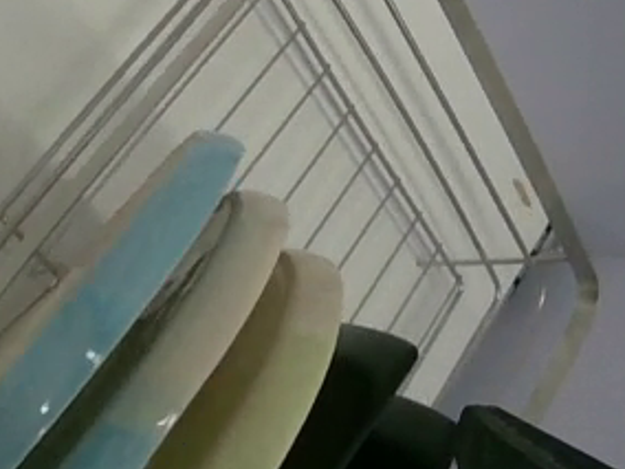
Work out how far the spot at pixel <395, 172> is from the camera's viewpoint. (Unit: millimeters) Answer: About 570 millimetres.
What's the z-distance of the spot at pixel <172, 170> from the camera? (Unit: millimeters) Answer: About 233 millimetres.
Compute the depth of the spot at pixel <568, 307> in camera coordinates. (Unit: millimeters) Answer: About 683 millimetres.
Find the distance between the spot at pixel <278, 131> and the camera. (Unit: millimeters) Answer: About 491 millimetres.
